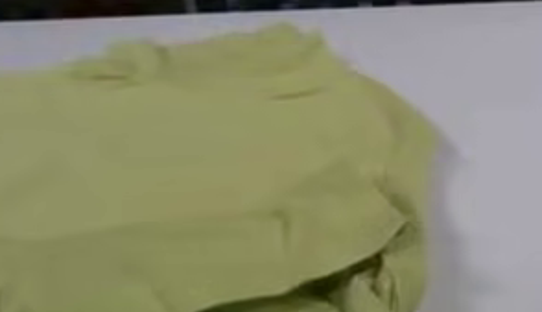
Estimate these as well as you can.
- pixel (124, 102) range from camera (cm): 43.8
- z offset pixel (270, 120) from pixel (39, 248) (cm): 9.3
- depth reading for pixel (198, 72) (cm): 47.2
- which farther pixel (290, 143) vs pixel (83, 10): pixel (83, 10)
